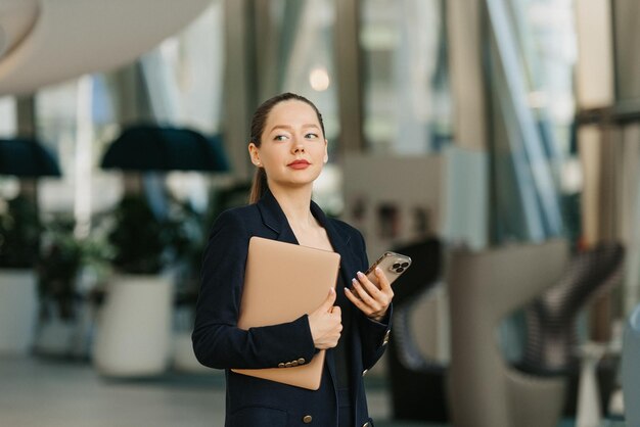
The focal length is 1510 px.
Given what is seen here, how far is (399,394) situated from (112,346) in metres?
4.88

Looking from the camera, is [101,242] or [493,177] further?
[101,242]

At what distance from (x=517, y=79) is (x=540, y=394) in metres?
6.61

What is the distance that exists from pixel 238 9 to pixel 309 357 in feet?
62.4

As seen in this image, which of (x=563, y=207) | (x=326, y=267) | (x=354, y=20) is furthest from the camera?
(x=354, y=20)

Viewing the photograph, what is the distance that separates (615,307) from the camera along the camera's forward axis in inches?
526

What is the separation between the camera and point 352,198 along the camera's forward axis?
634 inches

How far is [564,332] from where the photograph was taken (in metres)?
10.5

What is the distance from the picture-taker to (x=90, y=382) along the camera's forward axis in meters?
16.6

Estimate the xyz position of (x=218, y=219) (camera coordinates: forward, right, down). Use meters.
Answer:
(2.82, -0.19, 0.01)

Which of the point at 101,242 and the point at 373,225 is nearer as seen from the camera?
the point at 373,225

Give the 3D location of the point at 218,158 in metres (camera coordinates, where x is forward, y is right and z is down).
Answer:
(16.33, -1.10, -0.59)

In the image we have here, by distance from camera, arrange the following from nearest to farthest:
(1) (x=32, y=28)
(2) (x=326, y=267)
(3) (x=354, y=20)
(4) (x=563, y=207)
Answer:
(2) (x=326, y=267) < (1) (x=32, y=28) < (4) (x=563, y=207) < (3) (x=354, y=20)

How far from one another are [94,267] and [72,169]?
95.7 inches

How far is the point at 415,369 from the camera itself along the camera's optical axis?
12.1 meters

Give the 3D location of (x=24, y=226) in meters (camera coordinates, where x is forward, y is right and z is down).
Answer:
(21.56, -4.21, 0.18)

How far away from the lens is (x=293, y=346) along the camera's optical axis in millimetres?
2719

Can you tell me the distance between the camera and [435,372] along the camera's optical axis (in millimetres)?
12070

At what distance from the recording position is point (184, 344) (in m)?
18.0

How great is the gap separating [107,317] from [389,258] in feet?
45.1

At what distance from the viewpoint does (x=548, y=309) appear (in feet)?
34.6

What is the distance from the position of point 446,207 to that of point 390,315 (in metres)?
12.2
